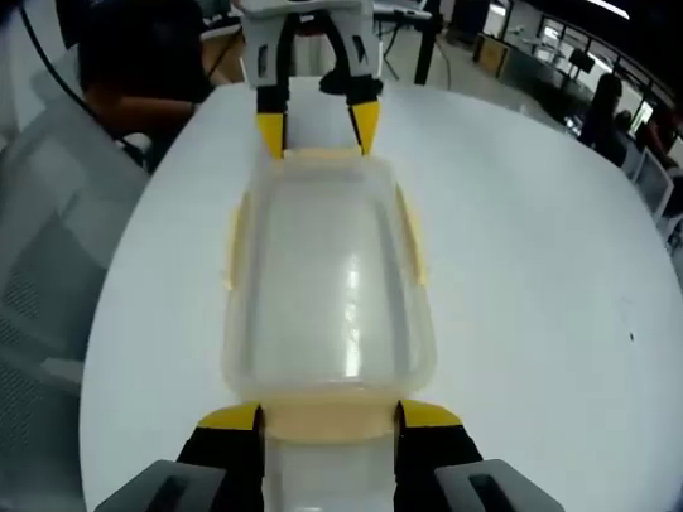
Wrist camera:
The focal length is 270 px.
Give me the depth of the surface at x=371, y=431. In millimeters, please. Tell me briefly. It's about 102 mm away.
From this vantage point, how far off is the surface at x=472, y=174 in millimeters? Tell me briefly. It's about 276 mm away.
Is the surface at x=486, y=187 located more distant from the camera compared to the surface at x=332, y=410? Yes
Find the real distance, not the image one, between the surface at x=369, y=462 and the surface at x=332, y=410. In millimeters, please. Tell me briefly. approx 59 mm
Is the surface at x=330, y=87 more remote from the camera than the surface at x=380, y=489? Yes
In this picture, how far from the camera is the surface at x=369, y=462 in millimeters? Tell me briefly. 124 mm or so.
